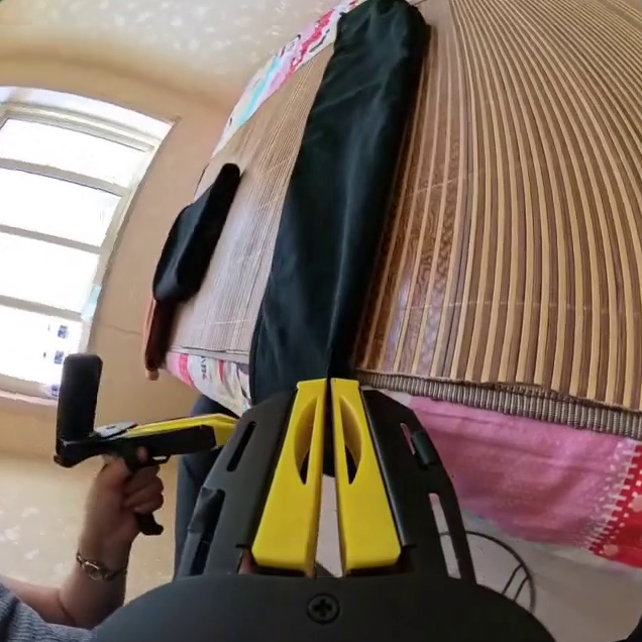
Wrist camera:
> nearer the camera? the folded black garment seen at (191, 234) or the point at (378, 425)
The point at (378, 425) is closer to the camera.
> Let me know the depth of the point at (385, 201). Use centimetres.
The camera is 21.6 cm from the point at (385, 201).
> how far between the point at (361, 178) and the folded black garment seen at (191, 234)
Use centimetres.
Somewhere around 46.5 cm.
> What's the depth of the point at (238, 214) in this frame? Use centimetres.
Close to 50.2 cm.
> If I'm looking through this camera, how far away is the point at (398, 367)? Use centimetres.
Approximately 15.5 cm.
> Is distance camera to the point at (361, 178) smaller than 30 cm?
Yes
